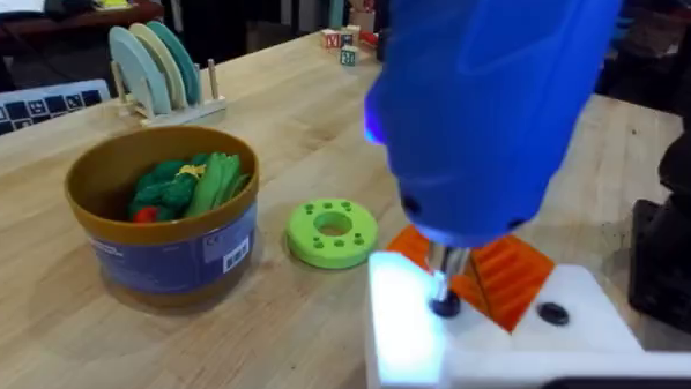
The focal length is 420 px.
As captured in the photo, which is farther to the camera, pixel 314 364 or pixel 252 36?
pixel 252 36

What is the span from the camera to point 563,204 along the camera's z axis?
1.683 feet

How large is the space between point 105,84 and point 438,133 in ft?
5.233

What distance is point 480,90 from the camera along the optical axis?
104mm

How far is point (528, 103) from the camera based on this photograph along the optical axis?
103 mm

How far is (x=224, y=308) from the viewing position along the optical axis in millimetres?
344

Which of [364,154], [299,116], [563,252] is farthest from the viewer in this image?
[299,116]

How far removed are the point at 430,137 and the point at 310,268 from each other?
11.40 inches

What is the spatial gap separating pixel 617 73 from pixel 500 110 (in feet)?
6.181

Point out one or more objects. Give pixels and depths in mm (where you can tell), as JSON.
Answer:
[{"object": "white holder", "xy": [492, 346]}, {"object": "dish rack", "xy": [158, 64], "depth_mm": 531}, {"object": "bright green disc", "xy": [331, 230], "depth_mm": 425}, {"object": "bucket", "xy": [170, 248], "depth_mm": 286}]

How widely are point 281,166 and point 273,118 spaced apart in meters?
0.132

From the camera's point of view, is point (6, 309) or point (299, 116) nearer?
point (6, 309)

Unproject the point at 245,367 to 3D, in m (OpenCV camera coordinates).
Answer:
(-0.072, 0.125, 0.304)

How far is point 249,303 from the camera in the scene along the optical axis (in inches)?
13.78

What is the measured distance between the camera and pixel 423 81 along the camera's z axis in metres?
0.110

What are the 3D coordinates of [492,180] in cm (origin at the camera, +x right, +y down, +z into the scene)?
(4.1, -0.4, 11.6)

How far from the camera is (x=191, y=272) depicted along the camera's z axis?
308mm

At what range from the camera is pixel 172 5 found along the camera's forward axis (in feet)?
8.489
